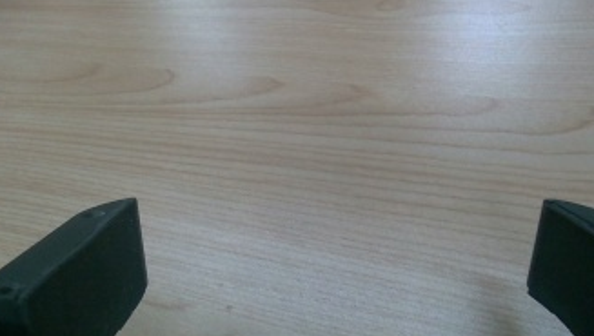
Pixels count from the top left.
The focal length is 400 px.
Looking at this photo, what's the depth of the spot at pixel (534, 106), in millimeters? 140
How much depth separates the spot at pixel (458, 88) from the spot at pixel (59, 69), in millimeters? 47
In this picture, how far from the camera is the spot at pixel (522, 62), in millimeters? 153
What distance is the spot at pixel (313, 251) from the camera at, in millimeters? 122
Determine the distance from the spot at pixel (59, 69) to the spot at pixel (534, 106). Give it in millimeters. 211
